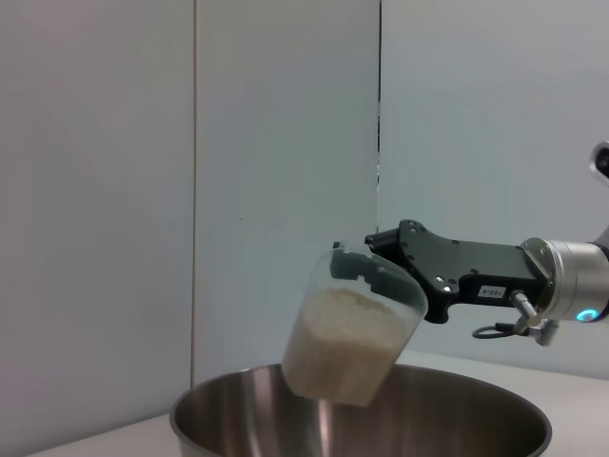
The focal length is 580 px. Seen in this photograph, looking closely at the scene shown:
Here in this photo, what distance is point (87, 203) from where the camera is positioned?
0.55 m

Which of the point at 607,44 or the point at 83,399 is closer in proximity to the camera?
the point at 83,399

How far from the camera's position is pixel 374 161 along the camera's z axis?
3.132 ft

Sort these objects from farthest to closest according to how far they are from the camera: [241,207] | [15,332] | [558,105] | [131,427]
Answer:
1. [558,105]
2. [241,207]
3. [131,427]
4. [15,332]

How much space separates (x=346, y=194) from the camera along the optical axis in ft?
2.94

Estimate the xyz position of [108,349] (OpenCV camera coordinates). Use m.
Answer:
(-0.186, 0.117, 0.572)

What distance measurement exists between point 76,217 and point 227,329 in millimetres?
238

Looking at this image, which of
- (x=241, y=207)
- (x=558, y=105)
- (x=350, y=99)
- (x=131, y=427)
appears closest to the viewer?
(x=131, y=427)

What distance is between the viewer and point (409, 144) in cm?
93.0

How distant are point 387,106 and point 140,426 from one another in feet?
2.05

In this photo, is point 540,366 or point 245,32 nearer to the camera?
point 245,32

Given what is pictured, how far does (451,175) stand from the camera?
2.917 feet

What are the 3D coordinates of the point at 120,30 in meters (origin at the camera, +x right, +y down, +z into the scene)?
(-0.176, -0.198, 0.579)

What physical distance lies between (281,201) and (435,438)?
1.394 feet

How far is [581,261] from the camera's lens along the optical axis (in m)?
0.40

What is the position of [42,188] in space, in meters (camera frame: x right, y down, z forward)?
(-0.226, -0.038, 0.518)

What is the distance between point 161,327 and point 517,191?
528 millimetres

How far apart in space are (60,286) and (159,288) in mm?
111

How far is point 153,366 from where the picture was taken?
61.6 centimetres

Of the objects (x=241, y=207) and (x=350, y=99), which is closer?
(x=241, y=207)

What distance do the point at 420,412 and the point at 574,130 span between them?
530 millimetres

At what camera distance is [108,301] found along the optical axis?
1.874 feet

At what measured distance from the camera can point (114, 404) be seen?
1.900ft
